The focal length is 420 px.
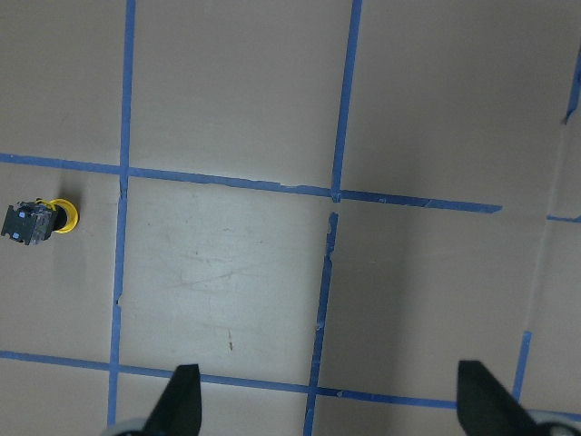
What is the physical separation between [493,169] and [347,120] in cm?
17.0

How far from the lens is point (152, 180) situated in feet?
1.566

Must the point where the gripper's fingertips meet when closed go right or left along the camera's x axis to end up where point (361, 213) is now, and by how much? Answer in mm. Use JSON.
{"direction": "right", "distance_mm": 65}

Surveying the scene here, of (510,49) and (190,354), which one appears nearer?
(510,49)

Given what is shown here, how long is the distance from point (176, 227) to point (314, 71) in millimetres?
233

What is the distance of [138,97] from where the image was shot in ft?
1.523

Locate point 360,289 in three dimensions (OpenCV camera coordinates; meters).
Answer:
(0.079, 0.081, 0.488)

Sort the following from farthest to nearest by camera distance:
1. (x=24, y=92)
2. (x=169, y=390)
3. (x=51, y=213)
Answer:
(x=24, y=92)
(x=51, y=213)
(x=169, y=390)

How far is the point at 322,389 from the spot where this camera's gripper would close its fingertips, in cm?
37.7

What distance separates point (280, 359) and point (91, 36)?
0.422m

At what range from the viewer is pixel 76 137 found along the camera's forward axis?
47.3 centimetres

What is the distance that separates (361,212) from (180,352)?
0.274 m

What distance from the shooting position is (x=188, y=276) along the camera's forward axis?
0.492 metres

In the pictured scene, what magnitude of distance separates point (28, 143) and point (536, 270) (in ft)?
1.951

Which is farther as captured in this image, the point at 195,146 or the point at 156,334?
the point at 156,334

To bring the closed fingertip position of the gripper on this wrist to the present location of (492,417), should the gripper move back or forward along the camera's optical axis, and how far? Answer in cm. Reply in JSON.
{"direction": "back", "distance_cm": 4.1}

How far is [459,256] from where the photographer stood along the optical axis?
0.479 metres

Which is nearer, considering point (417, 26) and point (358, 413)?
point (417, 26)

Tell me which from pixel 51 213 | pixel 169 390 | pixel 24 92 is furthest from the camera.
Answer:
pixel 24 92

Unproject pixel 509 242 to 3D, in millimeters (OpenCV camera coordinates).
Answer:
(245, 26, 475)

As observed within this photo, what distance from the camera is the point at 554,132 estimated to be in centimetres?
45.6

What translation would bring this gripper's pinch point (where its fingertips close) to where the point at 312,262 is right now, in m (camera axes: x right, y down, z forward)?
(0.010, -0.009, 0.325)

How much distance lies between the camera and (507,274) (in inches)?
18.91

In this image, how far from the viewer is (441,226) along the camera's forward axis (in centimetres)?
47.5

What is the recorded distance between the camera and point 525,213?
0.470m

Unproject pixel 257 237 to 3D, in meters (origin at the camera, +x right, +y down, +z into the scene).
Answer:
(-0.041, 0.020, 0.483)

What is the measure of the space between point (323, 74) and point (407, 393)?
38.3 cm
